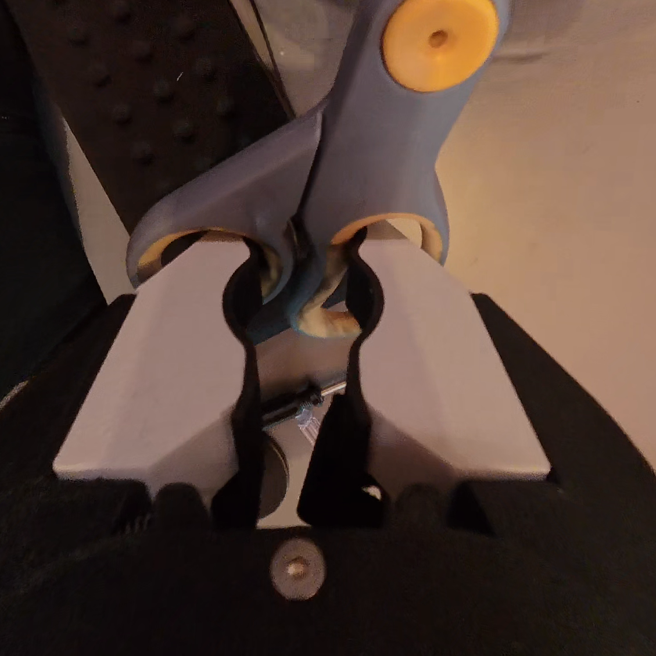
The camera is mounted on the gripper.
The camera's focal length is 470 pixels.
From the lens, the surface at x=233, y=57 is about 21 cm away.
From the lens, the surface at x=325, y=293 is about 13 cm away.
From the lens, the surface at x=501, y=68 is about 22 cm away.
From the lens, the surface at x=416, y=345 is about 8 cm away.
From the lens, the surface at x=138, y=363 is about 8 cm away.
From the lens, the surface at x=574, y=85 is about 22 cm away.
